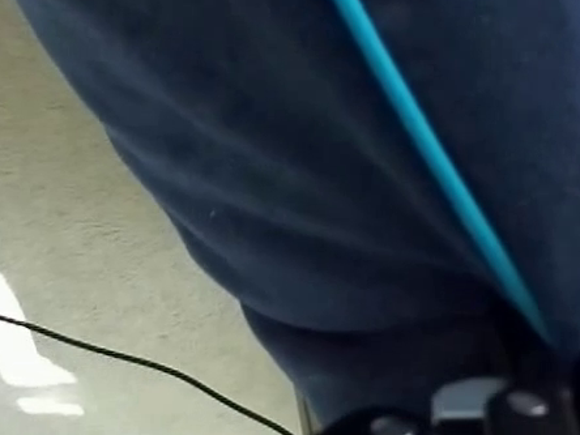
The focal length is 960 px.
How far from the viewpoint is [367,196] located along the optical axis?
0.15 metres

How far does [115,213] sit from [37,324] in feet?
0.91

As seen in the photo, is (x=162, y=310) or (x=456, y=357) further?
(x=162, y=310)

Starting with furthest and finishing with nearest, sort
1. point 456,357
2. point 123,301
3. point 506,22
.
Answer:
point 123,301, point 456,357, point 506,22

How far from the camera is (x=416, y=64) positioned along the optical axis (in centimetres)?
13.9

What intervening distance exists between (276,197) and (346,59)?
2.6cm

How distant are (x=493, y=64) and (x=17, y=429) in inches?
72.52

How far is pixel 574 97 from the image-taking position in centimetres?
13.6

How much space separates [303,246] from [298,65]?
0.03 metres

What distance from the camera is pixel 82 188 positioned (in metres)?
1.54

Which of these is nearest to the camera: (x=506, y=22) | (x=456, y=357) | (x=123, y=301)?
(x=506, y=22)

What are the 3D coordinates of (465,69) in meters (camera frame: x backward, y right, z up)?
(-0.137, 0.025, 0.021)

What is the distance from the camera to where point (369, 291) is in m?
0.16

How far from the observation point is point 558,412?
0.12m

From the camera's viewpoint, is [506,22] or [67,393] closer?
[506,22]

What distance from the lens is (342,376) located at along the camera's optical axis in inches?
6.45

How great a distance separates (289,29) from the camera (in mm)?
144

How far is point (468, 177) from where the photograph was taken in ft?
0.46

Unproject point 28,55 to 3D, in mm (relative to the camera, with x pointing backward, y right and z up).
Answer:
(-1406, -368, 229)

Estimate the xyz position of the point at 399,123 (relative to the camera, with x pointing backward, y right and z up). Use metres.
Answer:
(-0.142, 0.016, 0.014)

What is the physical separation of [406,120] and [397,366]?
4.4 centimetres
